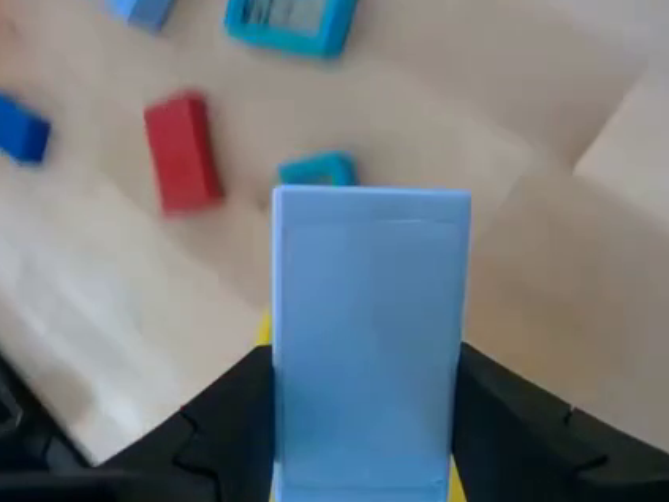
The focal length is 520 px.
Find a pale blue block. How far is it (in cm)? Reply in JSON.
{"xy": [370, 243], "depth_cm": 8.9}
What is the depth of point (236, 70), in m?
0.276
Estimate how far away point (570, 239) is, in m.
0.205
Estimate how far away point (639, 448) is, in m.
0.063
